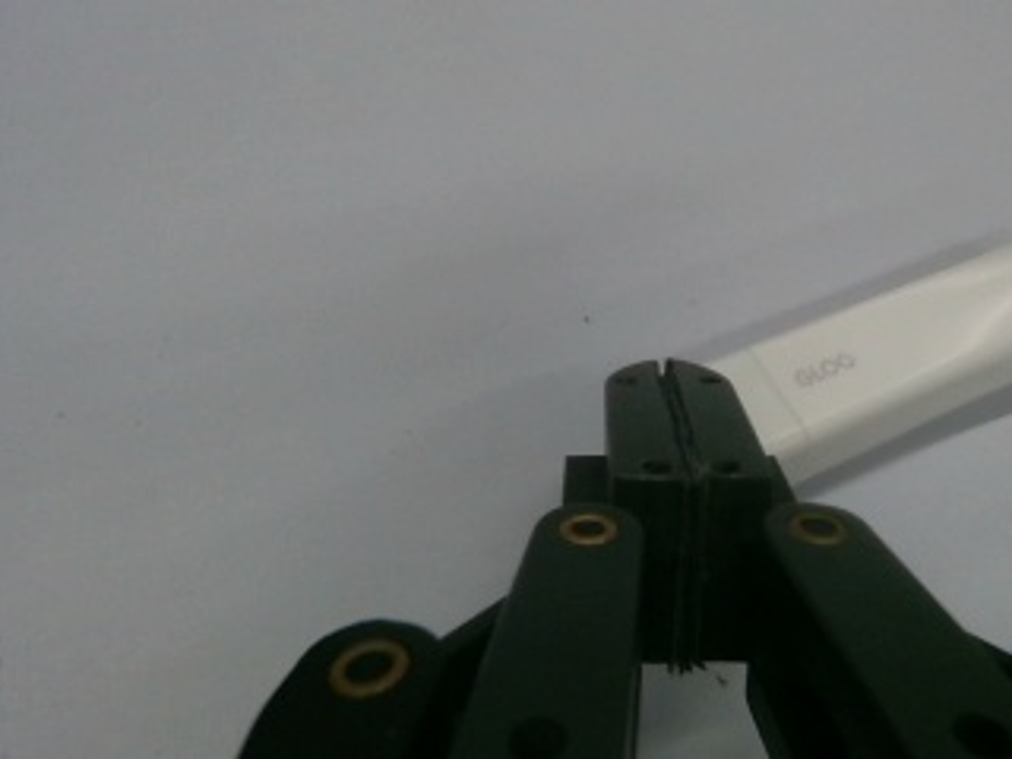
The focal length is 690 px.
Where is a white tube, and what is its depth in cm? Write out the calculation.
Pixel: (858, 374)
Edge pixels: (931, 277), (980, 394)
Span in the image = sqrt((980 - 931)^2 + (394 - 277)^2) = 127 px
True span ≈ 2.1 cm
Depth = focal length * true span / span in the image = 690 * 2.1 / 127 = 11.4 cm
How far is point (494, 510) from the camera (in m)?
0.115
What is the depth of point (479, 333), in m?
0.133
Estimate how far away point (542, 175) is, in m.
0.155
